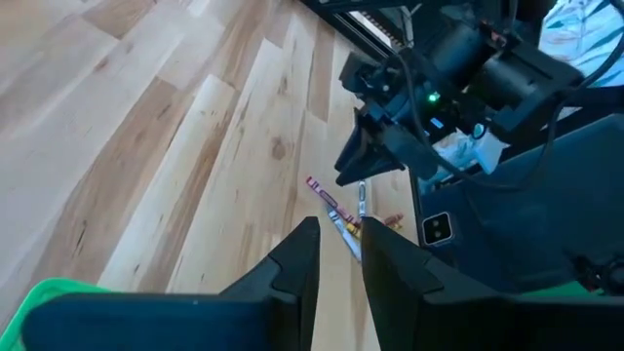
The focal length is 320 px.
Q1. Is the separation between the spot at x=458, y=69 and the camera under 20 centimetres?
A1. No.

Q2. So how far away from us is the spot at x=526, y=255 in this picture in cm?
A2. About 129.8 centimetres.

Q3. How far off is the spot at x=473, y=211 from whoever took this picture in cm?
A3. About 138.2 centimetres.

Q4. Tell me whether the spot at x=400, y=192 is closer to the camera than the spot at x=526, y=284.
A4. Yes.

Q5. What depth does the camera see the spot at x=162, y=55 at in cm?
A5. About 34.6 centimetres.

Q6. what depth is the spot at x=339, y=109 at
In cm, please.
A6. About 51.8 centimetres.

